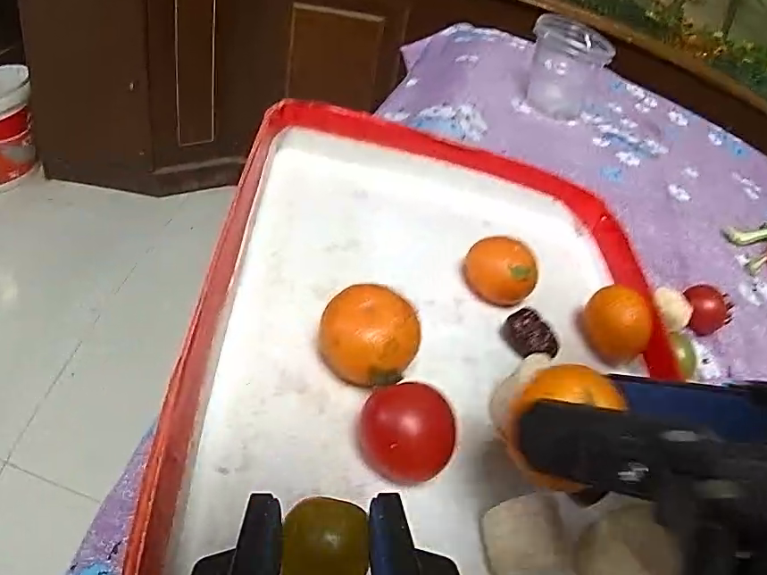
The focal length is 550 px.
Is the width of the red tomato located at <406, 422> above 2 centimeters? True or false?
True
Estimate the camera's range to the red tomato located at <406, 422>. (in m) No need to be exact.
0.17 meters
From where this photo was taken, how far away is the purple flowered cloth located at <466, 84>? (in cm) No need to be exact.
43 centimeters
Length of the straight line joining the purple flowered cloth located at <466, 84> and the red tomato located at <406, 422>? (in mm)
392 millimeters
